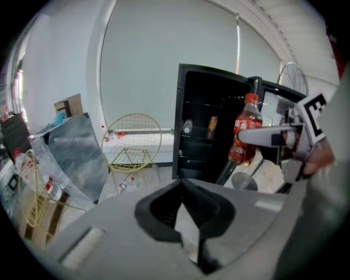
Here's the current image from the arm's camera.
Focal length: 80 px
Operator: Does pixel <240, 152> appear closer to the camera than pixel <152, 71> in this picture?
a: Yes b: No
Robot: a
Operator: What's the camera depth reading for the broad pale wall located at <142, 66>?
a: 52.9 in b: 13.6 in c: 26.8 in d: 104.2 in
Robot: c
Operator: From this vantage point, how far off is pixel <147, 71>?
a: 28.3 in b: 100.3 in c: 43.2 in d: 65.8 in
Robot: a
